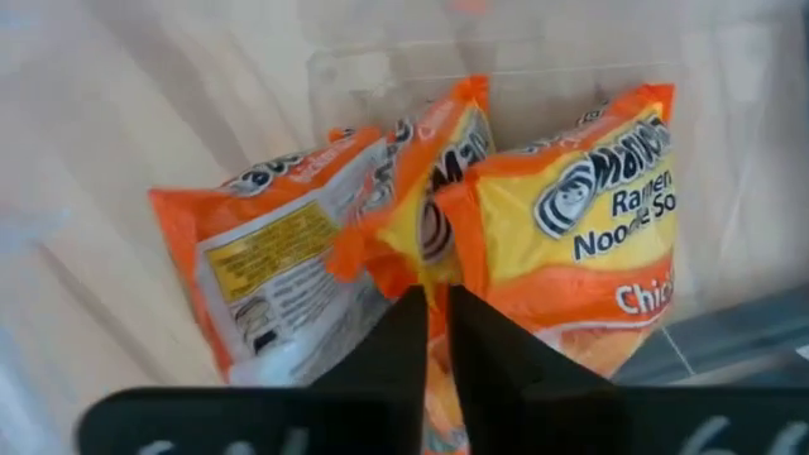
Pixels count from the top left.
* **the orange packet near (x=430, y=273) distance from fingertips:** 0.8cm
